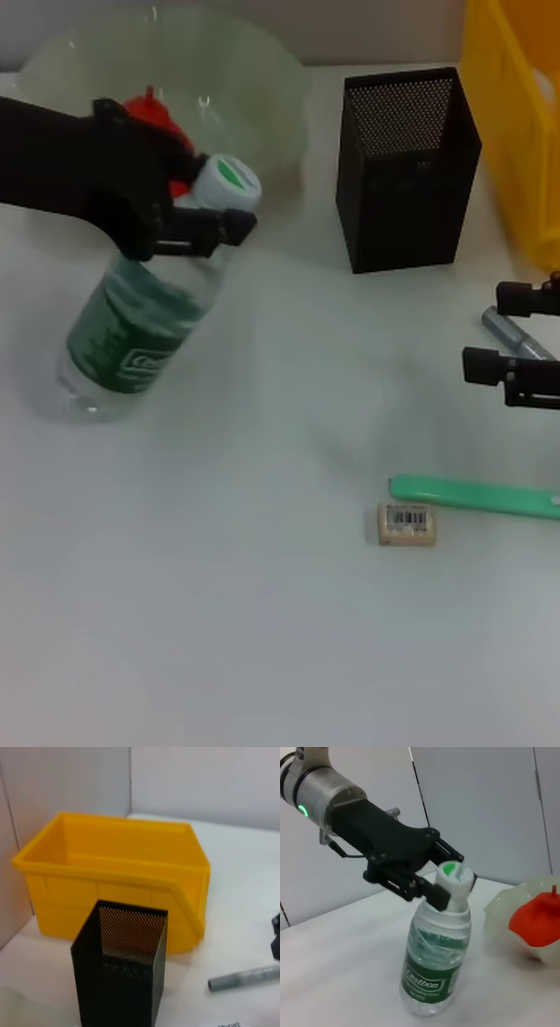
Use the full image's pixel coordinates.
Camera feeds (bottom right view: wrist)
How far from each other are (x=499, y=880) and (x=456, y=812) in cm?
18.4

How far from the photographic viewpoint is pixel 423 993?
35.2cm

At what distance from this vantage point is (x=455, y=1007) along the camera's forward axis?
1.287 feet

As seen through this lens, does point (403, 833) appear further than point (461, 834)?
No

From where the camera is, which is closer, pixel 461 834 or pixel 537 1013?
pixel 537 1013

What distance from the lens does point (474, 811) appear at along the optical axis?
739 millimetres

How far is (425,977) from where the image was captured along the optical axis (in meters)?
0.338

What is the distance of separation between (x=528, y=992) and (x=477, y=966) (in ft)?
0.288

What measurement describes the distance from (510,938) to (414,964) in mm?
137

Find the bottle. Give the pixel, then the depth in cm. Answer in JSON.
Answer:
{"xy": [436, 971], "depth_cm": 33.2}

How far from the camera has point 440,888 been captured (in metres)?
0.300

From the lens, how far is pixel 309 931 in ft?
2.476

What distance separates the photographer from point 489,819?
70.7 centimetres

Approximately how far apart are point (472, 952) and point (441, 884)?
0.221m

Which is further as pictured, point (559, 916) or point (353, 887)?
point (353, 887)

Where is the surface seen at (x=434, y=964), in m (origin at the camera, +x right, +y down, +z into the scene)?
(0.014, 0.073, 0.329)

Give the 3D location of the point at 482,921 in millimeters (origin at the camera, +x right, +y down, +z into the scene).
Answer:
(104, 57, 587)

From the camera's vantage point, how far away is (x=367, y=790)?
0.856 metres
